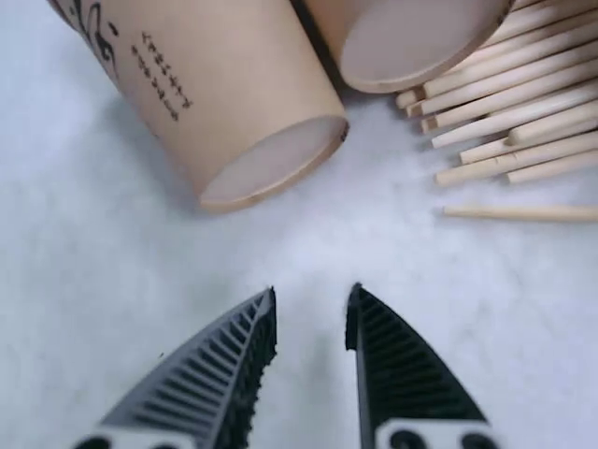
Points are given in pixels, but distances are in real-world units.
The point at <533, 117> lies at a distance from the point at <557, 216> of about three centimetres.
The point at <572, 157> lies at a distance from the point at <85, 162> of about eighteen centimetres.
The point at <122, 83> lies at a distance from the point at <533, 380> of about fifteen centimetres.
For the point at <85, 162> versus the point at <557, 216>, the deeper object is the point at <85, 162>.
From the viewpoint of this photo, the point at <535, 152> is thirteen centimetres away.
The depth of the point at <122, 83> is twelve centimetres.
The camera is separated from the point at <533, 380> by thirteen centimetres.
